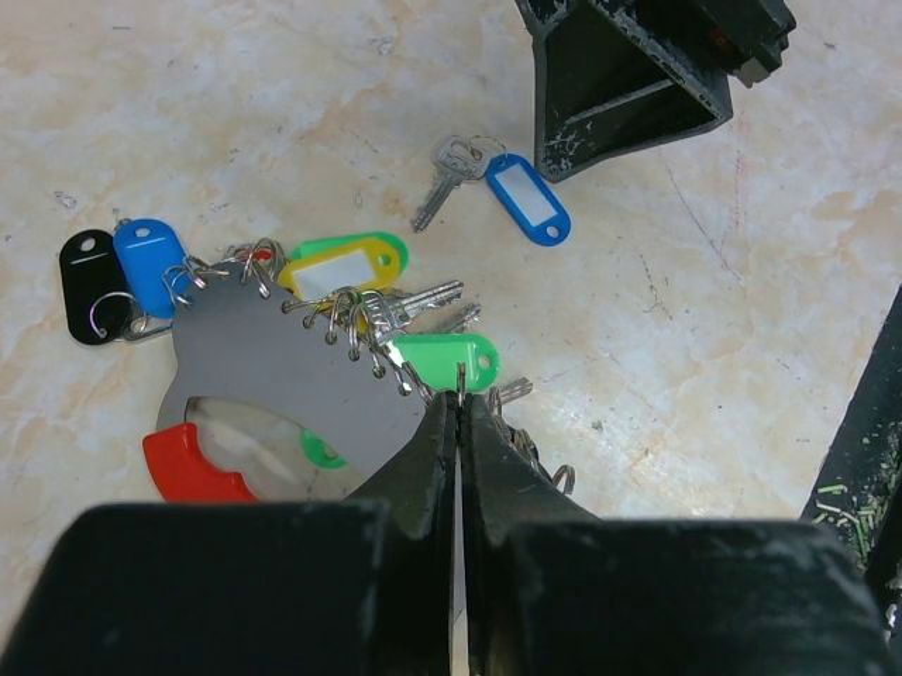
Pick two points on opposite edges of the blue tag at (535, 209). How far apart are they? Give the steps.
Physical size ≈ 5.0 cm
Edge pixels: (496, 156), (561, 243)
Size in pixels = sqrt((561 - 496)^2 + (243 - 156)^2) = 109 px
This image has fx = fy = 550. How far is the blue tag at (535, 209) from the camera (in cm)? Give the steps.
Depth = focal length * physical size / size in pixels = 550 * 5.0 / 109 = 25.2 cm
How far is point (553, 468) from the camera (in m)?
0.209
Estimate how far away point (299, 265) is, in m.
0.213
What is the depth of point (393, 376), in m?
0.188
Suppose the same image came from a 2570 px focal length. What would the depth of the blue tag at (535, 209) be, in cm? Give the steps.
Depth = focal length * physical size / size in pixels = 2570 * 5.0 / 109 = 117.9 cm
